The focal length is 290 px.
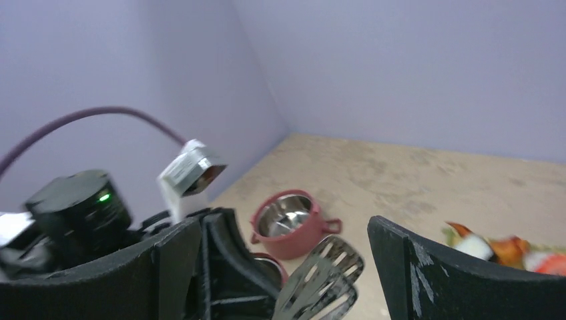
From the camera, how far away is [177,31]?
77.9 cm

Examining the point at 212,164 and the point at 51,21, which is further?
the point at 51,21

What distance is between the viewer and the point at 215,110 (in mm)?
888

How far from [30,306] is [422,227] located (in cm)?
56.0

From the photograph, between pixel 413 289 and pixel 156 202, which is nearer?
pixel 413 289

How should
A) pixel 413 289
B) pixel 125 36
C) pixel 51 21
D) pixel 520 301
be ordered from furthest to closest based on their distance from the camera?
1. pixel 125 36
2. pixel 51 21
3. pixel 413 289
4. pixel 520 301

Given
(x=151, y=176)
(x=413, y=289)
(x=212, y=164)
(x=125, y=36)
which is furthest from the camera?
(x=151, y=176)

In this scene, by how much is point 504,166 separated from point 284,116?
0.687m

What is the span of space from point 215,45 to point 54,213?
745 mm

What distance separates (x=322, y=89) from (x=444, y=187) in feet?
1.432

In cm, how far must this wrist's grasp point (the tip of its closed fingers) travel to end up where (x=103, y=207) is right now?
16.9

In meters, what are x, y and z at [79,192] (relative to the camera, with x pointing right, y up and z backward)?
(-0.167, -0.023, -0.230)

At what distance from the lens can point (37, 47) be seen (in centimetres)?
61.0

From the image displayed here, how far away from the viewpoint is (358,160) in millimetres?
752

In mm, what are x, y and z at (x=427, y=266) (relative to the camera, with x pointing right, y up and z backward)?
(38, -28, -79)

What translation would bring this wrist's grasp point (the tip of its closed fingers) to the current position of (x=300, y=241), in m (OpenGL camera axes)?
(0.026, -0.130, -0.437)

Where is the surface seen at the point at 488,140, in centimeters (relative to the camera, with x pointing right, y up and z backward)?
(42.1, 5.0, -60.2)

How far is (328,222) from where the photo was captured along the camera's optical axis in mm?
616

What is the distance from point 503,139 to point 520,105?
0.277 ft

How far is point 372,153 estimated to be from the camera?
751mm

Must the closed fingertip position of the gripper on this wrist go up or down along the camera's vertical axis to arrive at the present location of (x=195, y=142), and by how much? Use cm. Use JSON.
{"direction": "up", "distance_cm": 4.6}

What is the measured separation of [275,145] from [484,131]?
0.611 m

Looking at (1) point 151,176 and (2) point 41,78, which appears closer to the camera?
(2) point 41,78

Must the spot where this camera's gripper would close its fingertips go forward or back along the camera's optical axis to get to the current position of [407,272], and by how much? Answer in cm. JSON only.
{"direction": "back", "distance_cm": 5.7}

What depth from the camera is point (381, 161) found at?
2.334 ft

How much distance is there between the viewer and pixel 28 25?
595mm

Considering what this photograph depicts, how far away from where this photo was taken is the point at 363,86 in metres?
0.740
